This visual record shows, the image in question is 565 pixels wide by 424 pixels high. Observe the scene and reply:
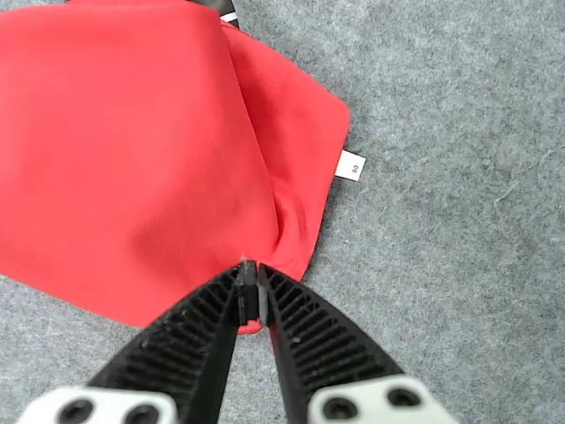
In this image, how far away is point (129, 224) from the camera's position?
0.582 ft

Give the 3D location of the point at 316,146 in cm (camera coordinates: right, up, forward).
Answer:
(2.5, 3.5, 22.6)

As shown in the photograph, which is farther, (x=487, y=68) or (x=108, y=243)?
(x=487, y=68)

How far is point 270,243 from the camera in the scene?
23.0 centimetres

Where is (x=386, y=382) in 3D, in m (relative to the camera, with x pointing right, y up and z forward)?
(0.022, -0.033, 0.077)

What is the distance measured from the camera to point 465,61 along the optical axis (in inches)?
9.98

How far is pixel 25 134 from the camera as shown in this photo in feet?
0.549

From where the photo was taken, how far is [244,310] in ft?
0.405

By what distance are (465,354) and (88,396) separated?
26.0 centimetres

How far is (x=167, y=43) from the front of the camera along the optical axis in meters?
0.175

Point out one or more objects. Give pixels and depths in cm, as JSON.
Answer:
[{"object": "red folded cloth shirt", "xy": [133, 159], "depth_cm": 17.5}]

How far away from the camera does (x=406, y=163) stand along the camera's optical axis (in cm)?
25.9

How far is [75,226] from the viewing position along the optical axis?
0.566ft

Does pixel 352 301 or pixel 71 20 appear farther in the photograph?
pixel 352 301

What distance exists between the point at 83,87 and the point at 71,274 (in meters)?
0.082

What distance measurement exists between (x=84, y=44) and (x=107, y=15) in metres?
0.016

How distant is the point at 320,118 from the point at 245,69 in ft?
0.161
